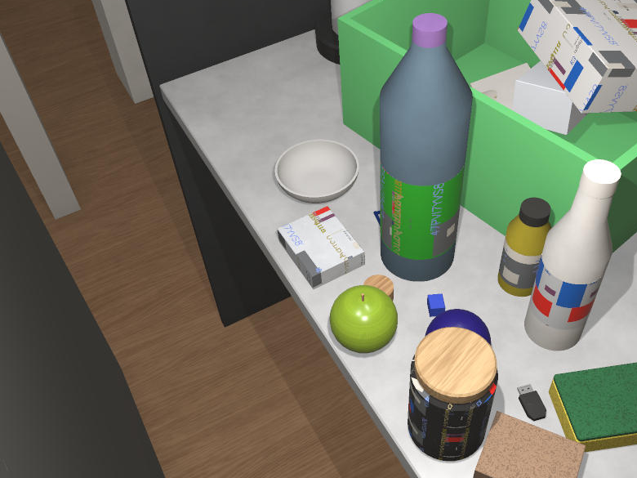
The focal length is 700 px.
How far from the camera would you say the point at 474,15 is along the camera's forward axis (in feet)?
3.467

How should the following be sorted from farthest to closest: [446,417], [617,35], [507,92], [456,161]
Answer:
[507,92] > [617,35] > [456,161] > [446,417]

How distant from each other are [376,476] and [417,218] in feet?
2.548

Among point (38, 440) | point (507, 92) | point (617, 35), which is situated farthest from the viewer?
point (507, 92)

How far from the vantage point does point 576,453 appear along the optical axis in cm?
64.1

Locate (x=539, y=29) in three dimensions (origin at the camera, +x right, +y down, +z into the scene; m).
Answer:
(0.255, -0.242, 0.813)

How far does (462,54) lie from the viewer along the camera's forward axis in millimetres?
1095

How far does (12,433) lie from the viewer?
35.6 centimetres

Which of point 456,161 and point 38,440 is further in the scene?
point 456,161

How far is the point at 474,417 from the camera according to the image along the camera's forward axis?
0.607 m

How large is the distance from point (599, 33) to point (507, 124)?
14.6 cm

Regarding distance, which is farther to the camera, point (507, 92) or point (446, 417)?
point (507, 92)

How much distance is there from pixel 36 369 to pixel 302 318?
111.9cm

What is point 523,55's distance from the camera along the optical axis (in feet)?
3.502

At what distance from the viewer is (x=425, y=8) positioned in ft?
3.190

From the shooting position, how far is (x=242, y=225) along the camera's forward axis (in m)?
1.411

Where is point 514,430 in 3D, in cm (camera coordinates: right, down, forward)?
(18.4, 18.0, 66.1)

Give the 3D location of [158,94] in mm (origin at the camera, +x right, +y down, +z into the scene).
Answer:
(-255, -230, 1118)

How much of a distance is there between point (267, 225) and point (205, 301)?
808 mm

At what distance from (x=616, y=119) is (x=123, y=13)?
1.458m

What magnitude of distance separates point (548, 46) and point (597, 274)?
0.293m

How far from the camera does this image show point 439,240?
769 millimetres

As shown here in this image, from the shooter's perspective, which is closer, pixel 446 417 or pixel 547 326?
pixel 446 417
